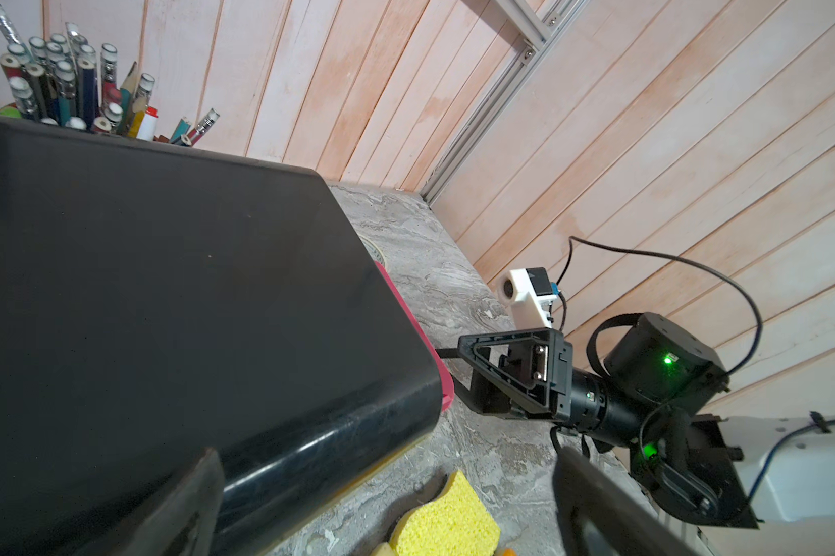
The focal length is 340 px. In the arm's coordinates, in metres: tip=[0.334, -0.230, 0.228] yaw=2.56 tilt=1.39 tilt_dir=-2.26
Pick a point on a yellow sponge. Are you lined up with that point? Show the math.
Yellow sponge: at (450, 532)
Going straight down, the gripper lands at: (329, 508)
Error right in the picture ~ 0.183 m
Error up in the picture ~ 0.055 m (measured in the arm's xy plane; from this camera angle, the point appears below the landing spot)
Picture right, in the arm's axes = (cos(yaw), sin(yaw)) = (cos(2.56), sin(2.56)) = (-0.836, 0.549)
Picture up, in the arm's axes = (-sin(yaw), cos(yaw)) = (-0.549, -0.836)
Move = error right * picture right + error up * picture up = 0.183 * (-0.836, 0.549) + 0.055 * (-0.549, -0.836) = (-0.183, 0.054) m
Target = tip + move = (0.334, -0.230) + (-0.183, 0.054) = (0.151, -0.176) m
Length of the move = sqrt((-0.183)**2 + 0.054**2) = 0.191 m
Lined up (within 0.02 m)? 0.191 >= 0.02, so no
